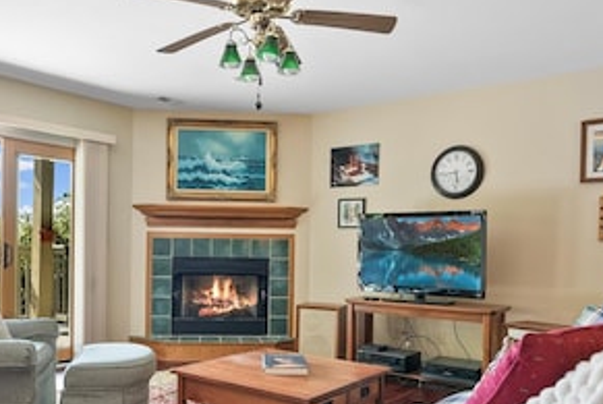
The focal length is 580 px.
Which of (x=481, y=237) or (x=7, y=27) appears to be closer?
(x=7, y=27)

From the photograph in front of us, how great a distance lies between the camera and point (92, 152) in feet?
16.1

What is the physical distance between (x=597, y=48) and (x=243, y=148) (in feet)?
9.40

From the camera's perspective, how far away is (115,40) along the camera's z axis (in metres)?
3.57

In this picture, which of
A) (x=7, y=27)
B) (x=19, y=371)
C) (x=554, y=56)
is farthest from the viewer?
(x=554, y=56)

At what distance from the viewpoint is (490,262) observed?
472 cm

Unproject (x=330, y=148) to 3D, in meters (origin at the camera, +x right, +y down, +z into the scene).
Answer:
(0.24, -0.49, 5.57)

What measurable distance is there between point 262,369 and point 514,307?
8.31 ft

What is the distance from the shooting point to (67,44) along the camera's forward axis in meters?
3.62

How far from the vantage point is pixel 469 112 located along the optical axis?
489 centimetres

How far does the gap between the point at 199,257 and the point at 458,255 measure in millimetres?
2242

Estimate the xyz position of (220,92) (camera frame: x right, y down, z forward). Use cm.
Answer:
(-69, -89, 480)

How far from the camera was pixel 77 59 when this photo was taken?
3.90m

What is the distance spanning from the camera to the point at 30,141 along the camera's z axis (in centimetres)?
452

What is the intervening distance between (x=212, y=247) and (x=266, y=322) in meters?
0.86

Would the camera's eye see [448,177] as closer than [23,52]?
No

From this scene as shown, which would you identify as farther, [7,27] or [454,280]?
[454,280]

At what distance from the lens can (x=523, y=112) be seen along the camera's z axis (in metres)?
4.66

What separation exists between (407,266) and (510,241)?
31.2 inches

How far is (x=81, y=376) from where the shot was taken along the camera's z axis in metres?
2.80

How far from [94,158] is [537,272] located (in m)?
3.71

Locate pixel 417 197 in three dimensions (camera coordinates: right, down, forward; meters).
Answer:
(0.95, -0.01, 5.08)

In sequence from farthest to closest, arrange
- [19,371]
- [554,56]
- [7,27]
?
[554,56] → [7,27] → [19,371]
